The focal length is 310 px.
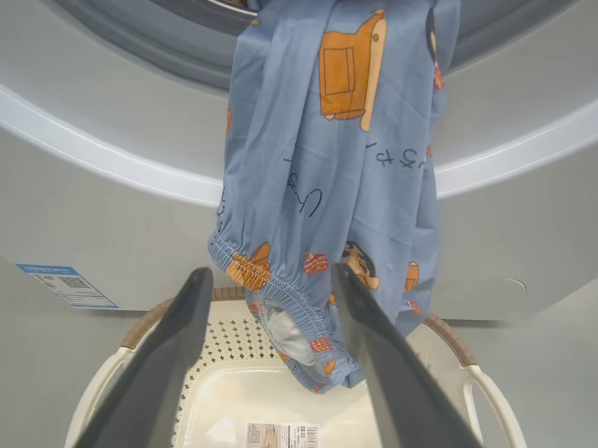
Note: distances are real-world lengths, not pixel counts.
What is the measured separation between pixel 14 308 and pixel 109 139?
38.0 cm

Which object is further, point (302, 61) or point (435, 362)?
point (435, 362)

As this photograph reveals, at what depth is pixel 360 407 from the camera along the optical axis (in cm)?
33.2

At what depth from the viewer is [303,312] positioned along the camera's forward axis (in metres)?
0.196

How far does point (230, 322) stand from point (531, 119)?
269 mm

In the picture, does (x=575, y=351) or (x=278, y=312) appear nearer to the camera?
(x=278, y=312)

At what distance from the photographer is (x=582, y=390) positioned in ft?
1.378

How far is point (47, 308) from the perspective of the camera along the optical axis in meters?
0.386

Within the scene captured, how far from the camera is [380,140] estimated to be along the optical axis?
0.530 ft

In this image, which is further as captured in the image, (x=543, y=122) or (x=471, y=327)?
(x=471, y=327)

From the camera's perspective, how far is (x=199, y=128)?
0.192 m

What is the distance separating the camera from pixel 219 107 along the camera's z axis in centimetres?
18.3

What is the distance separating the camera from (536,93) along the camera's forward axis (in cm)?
18.3

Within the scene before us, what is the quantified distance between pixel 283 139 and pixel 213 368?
0.285m

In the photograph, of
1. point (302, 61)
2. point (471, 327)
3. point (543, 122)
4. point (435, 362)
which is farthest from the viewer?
point (471, 327)

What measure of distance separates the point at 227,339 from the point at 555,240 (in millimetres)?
298

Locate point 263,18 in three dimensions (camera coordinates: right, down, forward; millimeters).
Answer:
(-17, -100, 151)

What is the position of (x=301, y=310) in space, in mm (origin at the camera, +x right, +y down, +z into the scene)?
(1, 56, 196)

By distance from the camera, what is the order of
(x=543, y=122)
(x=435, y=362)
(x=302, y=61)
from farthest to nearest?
(x=435, y=362) → (x=543, y=122) → (x=302, y=61)

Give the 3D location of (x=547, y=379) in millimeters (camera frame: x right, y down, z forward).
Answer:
(332, 208, 421)

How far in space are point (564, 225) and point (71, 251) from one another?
0.406 meters

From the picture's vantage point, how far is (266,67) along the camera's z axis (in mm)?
148

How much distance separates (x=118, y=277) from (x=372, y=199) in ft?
0.881
